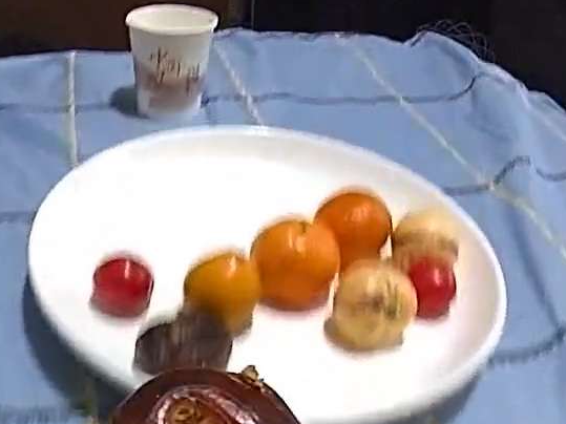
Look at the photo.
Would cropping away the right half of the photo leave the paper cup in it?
Yes
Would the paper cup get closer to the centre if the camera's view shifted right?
No
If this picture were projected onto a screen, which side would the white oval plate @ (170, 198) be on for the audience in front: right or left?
Left
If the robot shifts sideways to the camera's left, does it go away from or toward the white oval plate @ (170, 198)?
Toward
